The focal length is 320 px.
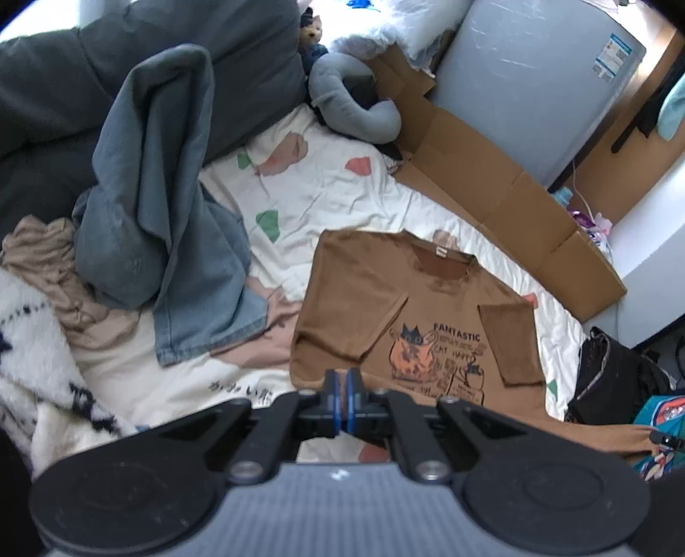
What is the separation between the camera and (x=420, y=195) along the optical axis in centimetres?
77.9

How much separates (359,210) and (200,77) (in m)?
0.446

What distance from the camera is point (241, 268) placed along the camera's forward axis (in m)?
0.492

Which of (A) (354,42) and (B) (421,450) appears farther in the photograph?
(A) (354,42)

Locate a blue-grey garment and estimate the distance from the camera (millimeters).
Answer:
(162, 205), 344 millimeters

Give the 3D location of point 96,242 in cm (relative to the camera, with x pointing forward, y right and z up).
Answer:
(32.3, -32.2, 7.9)

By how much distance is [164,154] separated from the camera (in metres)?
0.331

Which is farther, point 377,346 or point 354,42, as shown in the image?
point 354,42

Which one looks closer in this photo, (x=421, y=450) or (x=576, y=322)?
(x=421, y=450)

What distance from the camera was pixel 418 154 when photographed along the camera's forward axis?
87.2 cm

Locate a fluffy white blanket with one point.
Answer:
(38,364)

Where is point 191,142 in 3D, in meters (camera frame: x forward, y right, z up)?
(0.346, -0.195, 0.211)

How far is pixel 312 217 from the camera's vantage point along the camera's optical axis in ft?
2.063

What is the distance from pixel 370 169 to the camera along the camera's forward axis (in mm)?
710

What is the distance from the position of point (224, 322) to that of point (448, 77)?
84.6 cm

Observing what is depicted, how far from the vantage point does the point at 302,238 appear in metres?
0.596

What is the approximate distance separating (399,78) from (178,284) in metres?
0.790

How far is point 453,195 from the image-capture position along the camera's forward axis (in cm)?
87.0

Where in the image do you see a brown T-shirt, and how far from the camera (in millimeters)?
[428,308], 592 millimeters
